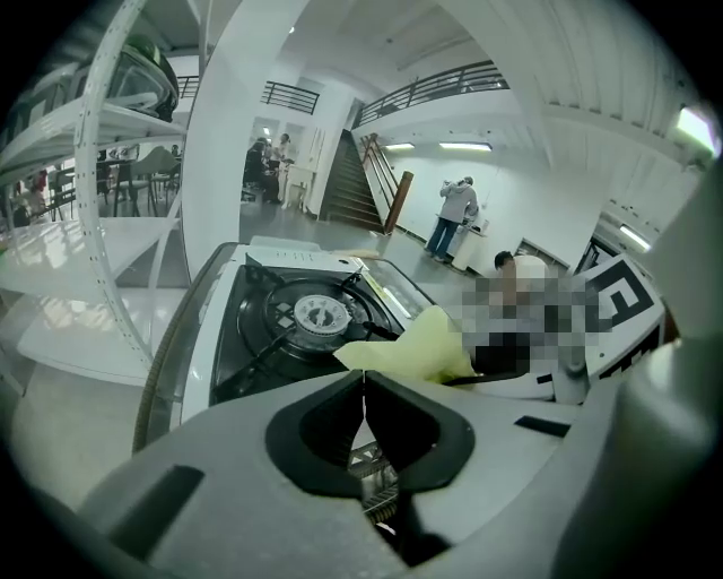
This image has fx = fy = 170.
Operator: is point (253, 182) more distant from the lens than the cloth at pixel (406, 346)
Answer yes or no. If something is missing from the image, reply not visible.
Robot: Yes
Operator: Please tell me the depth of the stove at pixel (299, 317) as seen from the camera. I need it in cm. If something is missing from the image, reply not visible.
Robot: 18.7
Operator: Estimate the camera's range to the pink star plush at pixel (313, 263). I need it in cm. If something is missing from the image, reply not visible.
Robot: not visible
